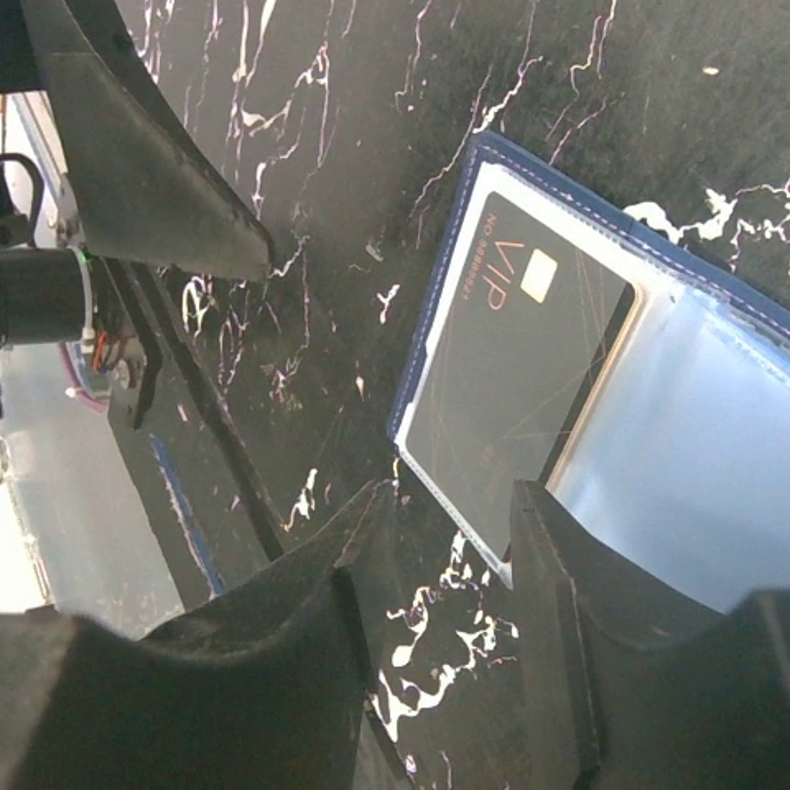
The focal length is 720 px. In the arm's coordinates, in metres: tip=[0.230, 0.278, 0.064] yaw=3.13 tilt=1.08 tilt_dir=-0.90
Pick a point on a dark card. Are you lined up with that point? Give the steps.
Dark card: pixel (539, 308)
Going straight down, the gripper lands at: (552, 460)
Offset right in the picture: about -0.003 m
Offset up in the picture: about 0.037 m
Picture right, in the arm's axes = (cos(yaw), sin(yaw)) = (cos(3.13), sin(3.13)) = (-1.000, 0.012)
Picture up, in the arm's axes = (-sin(yaw), cos(yaw)) = (-0.012, -1.000)
Move = offset right * picture right + offset up * picture up = -0.003 * (-1.000, 0.012) + 0.037 * (-0.012, -1.000) = (0.003, -0.037) m
Target = tip + move = (0.230, 0.278) + (0.003, -0.037) = (0.233, 0.241) m
Distance to move = sqrt(0.003^2 + (-0.037)^2) = 0.037 m
Lined up (within 0.02 m)? 0.037 >= 0.02, so no
